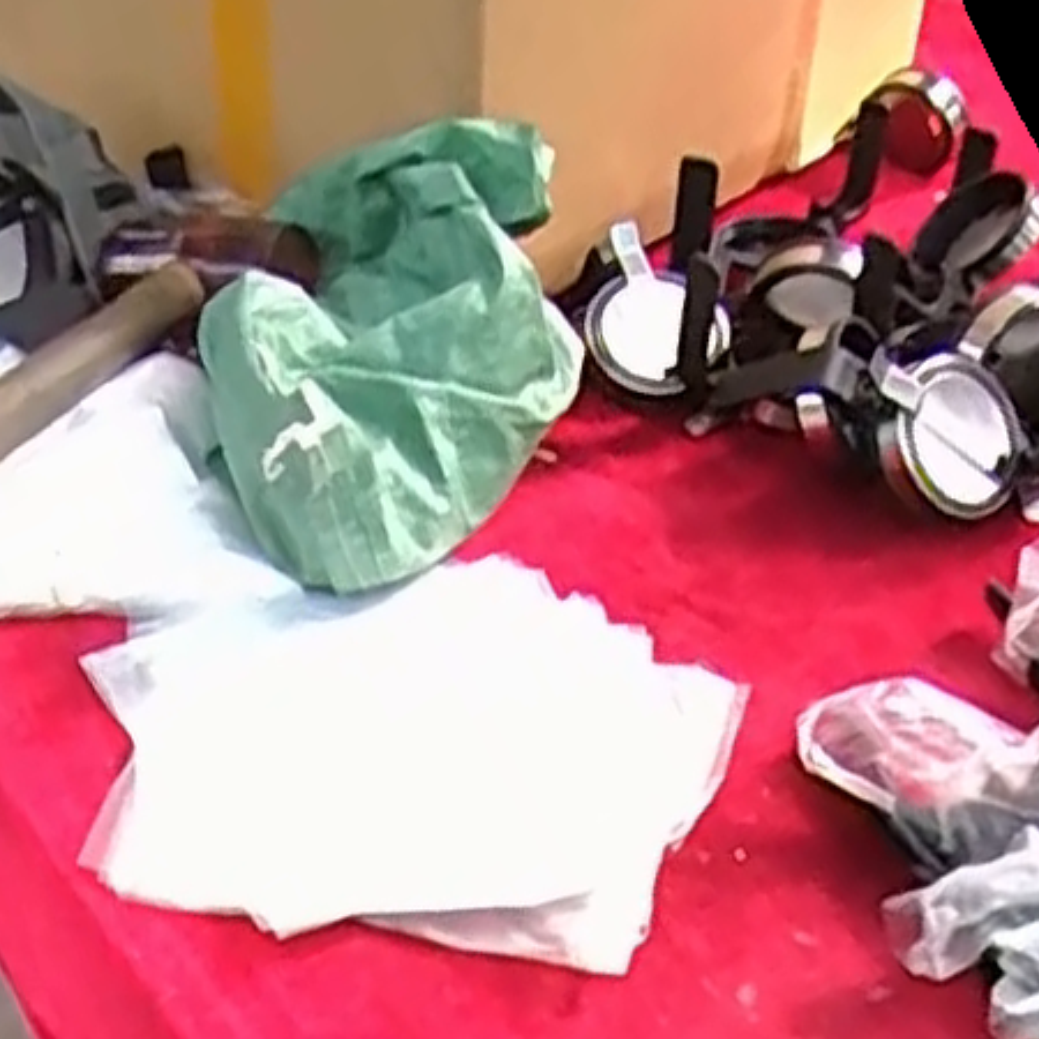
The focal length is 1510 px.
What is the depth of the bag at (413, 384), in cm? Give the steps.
Endpoints: (386, 138), (383, 589)
Physical span ≈ 19.6 cm
Span in pixels = √((386 - 383)² + (589 - 138)²) = 451 px
Distance from the camera = focal length · physical span / span in pixels = 1510 · 19.6 / 451 = 65.6 cm
